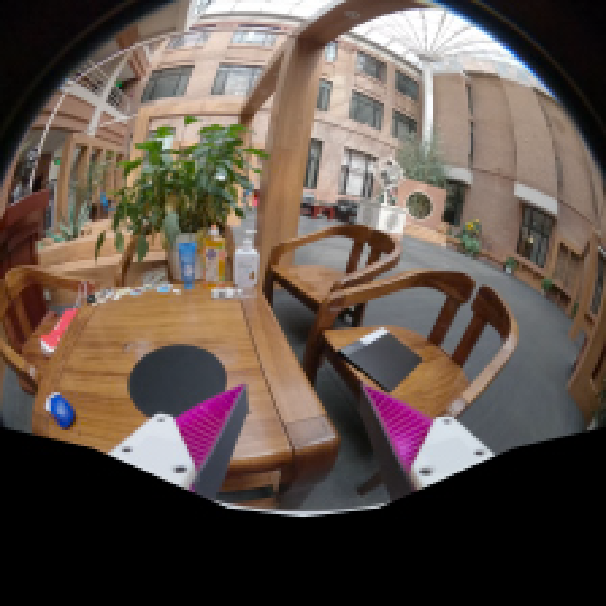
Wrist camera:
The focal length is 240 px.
Can you estimate how far the potted plant @ (x=177, y=177) is from the wooden table @ (x=271, y=380), in mm? 1073
Is the potted plant @ (x=177, y=177) more in the foreground than the wooden table @ (x=271, y=380)? True or false? False
If you measured straight from the dark round mat @ (x=177, y=380) to the point at (x=420, y=163) with a ruler, what would you get, in mm? 9332
What's the camera depth reading for the dark round mat @ (x=177, y=380), in mm? 398
Kindly provide the distance between the point at (x=158, y=350) and the point at (x=171, y=220). Measure in mm. 659
Of the point at (x=158, y=350) and the point at (x=436, y=174), which sits deeper in the scene? point at (x=436, y=174)
